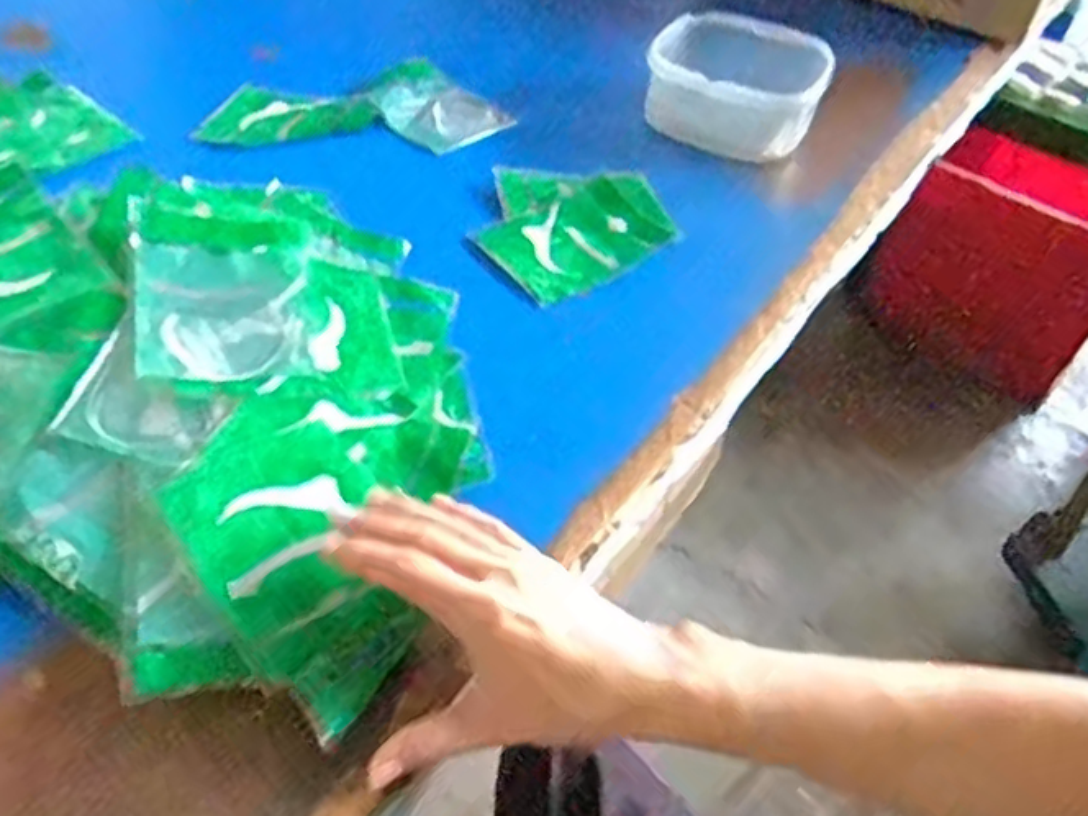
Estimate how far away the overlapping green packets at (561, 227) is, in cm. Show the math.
Endpoints: (469, 235), (678, 235)
Physical size ≈ 17.1 cm
Size in pixels = 678 - 469 = 209 px
Focal length ≈ 910 px
Distance from the camera = focal length × physical size / size in pixels = 910 × 17.1 / 209 = 74.5 cm
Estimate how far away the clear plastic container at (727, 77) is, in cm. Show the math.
Endpoints: (647, 67), (835, 67)
Physical size ≈ 18.2 cm
Size in pixels = 835 - 647 = 188 px
Distance from the camera = focal length × physical size / size in pixels = 910 × 18.2 / 188 = 88.1 cm
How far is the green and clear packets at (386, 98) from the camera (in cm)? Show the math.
Endpoints: (212, 112), (513, 125)
Physical size ≈ 27.9 cm
Size in pixels = √((513 - 212)² + (125 - 112)²) = 301 px
Distance from the camera = focal length × physical size / size in pixels = 910 × 27.9 / 301 = 84.3 cm
